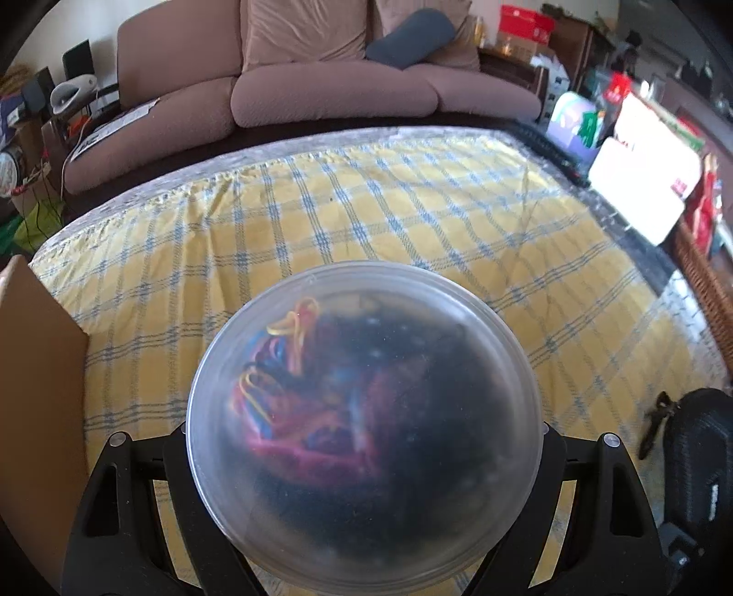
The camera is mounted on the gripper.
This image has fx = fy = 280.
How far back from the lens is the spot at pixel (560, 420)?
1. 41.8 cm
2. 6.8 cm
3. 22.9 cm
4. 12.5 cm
4
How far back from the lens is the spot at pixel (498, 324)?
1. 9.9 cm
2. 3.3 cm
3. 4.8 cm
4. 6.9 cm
4
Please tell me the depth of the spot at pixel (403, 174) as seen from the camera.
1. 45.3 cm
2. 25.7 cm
2
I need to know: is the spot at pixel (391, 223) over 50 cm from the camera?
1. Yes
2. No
2
